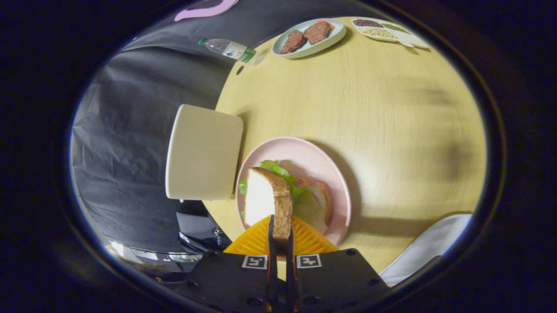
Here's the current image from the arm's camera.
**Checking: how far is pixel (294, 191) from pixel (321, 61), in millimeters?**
263 mm

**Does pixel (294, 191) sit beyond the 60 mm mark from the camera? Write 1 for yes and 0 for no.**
1

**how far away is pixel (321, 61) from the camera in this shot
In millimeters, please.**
196 mm

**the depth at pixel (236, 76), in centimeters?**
47.2 cm

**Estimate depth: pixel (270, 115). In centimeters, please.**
27.4 cm

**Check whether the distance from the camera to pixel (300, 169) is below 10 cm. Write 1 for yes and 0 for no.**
0

